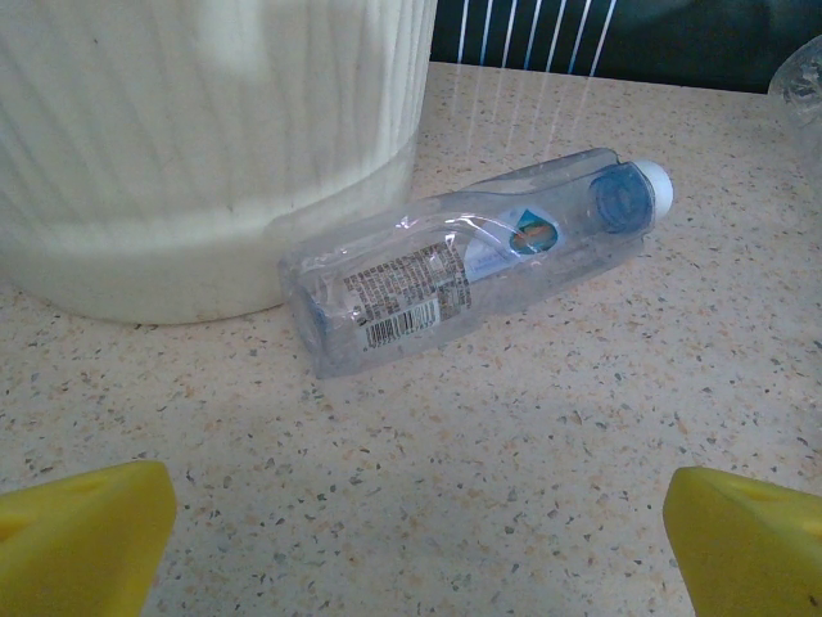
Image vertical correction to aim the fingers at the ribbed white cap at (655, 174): up
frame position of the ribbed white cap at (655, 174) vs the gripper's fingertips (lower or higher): higher
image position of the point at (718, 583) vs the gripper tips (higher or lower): lower
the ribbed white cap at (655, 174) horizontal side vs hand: right
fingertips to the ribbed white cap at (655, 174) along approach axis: 167 mm
